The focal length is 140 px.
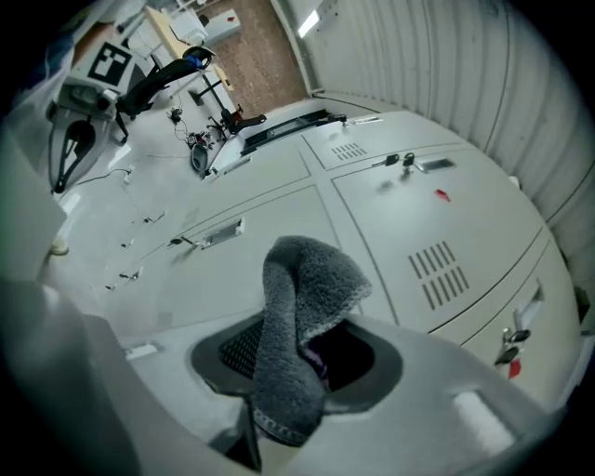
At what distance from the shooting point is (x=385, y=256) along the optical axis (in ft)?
0.474

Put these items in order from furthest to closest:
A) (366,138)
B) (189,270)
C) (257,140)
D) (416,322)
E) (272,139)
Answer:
(257,140), (272,139), (366,138), (189,270), (416,322)

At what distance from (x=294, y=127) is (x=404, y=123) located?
3320 mm

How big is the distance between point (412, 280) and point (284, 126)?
4.112 m

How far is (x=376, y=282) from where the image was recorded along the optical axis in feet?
0.437

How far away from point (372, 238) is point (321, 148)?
0.277 metres

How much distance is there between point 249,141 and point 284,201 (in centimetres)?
390.2

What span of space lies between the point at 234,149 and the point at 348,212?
3.366 m

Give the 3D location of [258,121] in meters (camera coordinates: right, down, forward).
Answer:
(-0.894, -2.685, 2.645)

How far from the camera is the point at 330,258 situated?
8.3 cm

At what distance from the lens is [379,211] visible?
177 millimetres

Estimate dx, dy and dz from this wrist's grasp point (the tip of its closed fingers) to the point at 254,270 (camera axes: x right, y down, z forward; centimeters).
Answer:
(-5.4, -0.6, 8.2)

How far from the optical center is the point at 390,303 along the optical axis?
11.8cm

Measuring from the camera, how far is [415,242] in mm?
140

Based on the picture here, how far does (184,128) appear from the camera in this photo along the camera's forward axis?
1.548m

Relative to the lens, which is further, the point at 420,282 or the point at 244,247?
the point at 244,247

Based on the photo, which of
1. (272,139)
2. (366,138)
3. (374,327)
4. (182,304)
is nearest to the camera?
(374,327)

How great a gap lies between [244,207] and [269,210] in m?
0.069

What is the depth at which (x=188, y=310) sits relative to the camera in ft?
0.605

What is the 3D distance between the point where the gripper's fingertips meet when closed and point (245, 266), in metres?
0.114

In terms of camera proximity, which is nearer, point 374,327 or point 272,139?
point 374,327

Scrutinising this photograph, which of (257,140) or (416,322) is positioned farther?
(257,140)

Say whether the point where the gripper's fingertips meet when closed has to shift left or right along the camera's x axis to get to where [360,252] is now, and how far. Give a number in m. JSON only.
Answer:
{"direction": "right", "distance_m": 0.081}

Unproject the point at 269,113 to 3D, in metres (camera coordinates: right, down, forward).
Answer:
(-0.789, -3.437, 3.124)

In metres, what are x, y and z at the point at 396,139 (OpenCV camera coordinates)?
(0.242, -0.237, 0.259)

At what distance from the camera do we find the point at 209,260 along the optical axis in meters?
0.228

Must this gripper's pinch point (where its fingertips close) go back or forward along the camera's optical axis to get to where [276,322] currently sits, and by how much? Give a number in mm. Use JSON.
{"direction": "back", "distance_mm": 31}
